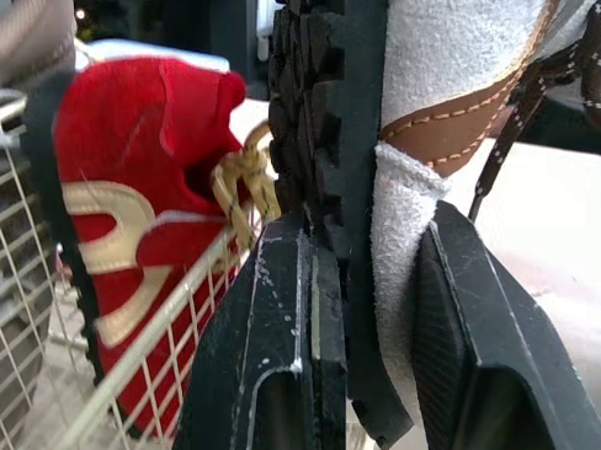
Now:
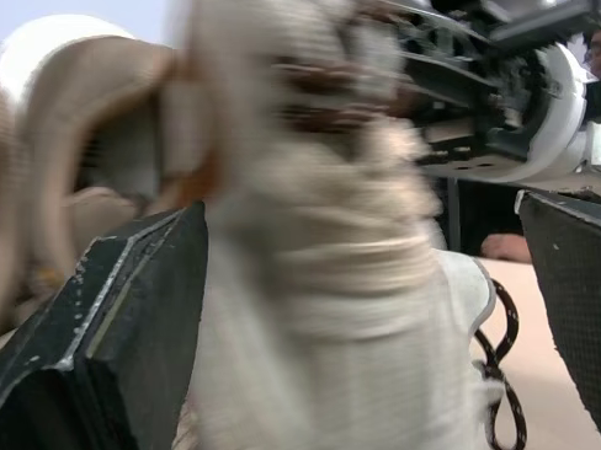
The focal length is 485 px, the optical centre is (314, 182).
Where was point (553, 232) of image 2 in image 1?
on the gripper
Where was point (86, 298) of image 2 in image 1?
on the gripper
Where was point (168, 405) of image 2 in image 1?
on the gripper
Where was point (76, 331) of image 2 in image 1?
on the gripper
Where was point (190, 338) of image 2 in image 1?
on the gripper
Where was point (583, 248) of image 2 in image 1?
on the gripper
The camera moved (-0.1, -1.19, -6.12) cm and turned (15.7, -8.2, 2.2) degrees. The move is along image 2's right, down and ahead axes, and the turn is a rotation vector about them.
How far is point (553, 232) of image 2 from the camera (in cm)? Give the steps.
Same point in image 1: it moves with the camera, so can't triangulate
Depth by eye: about 9.0 cm
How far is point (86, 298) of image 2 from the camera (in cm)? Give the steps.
Same point in image 1: it moves with the camera, so can't triangulate
Depth by eye: about 6.2 cm
